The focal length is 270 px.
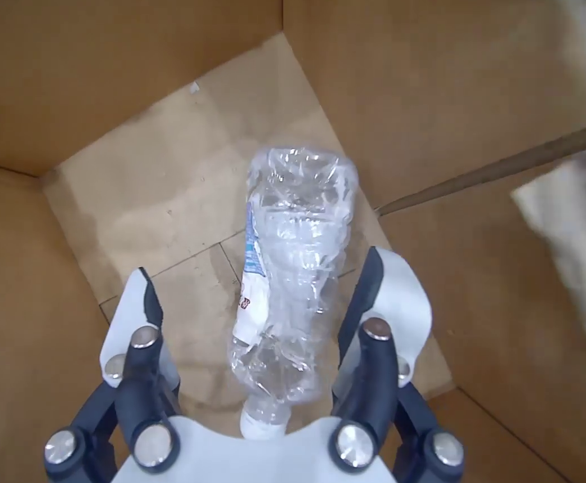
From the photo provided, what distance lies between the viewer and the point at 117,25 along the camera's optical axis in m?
0.126

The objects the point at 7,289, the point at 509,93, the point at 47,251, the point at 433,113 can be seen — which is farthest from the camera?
the point at 47,251

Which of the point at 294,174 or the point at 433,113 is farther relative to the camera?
the point at 294,174

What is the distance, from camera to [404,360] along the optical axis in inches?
3.19

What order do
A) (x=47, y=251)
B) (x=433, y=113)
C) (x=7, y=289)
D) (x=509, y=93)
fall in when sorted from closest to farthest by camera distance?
1. (x=509, y=93)
2. (x=433, y=113)
3. (x=7, y=289)
4. (x=47, y=251)

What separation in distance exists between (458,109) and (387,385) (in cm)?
8.6

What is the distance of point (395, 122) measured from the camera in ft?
0.412

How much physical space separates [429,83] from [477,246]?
6.5cm

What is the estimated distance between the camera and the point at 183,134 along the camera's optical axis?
20.4 cm

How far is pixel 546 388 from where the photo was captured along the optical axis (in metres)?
0.110

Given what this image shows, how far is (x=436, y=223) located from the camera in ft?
0.440

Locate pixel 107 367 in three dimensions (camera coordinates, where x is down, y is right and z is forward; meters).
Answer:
(0.037, -0.054, 0.072)

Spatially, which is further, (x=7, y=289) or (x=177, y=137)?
(x=177, y=137)

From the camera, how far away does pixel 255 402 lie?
0.527 feet

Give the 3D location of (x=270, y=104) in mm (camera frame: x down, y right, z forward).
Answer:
(-101, -17, 204)

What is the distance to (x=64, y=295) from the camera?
0.172 m

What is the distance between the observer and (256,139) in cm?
20.5

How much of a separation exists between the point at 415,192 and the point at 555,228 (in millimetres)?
71

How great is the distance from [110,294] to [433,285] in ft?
0.751

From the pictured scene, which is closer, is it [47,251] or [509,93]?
[509,93]

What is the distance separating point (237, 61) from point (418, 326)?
8.19 inches

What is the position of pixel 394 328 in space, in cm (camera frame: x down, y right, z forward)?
(2.7, 3.0, 8.5)

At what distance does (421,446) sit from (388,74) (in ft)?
0.417
